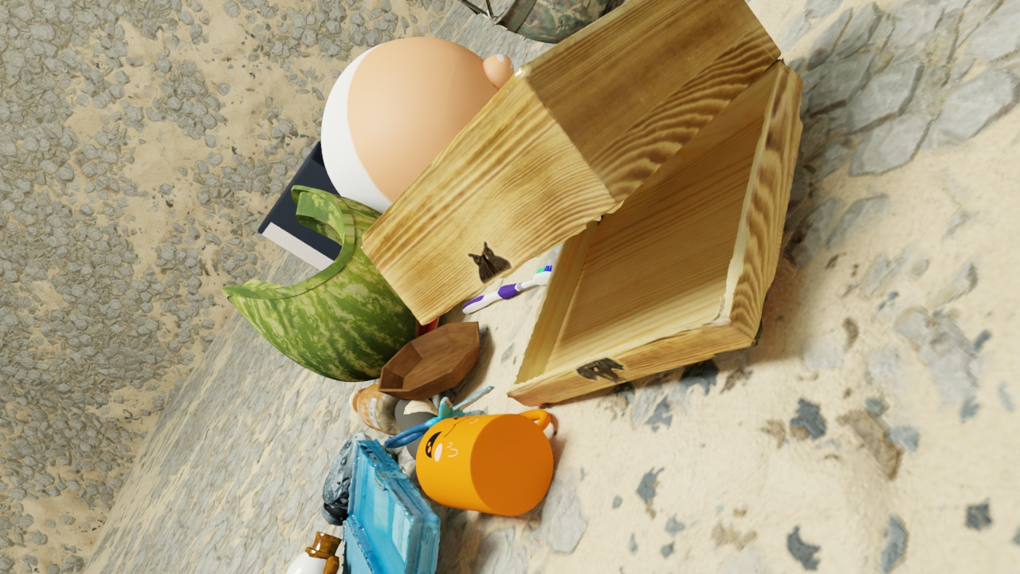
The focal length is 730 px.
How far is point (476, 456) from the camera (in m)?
0.576
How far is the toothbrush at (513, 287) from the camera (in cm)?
83.4
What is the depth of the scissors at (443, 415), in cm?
66.8
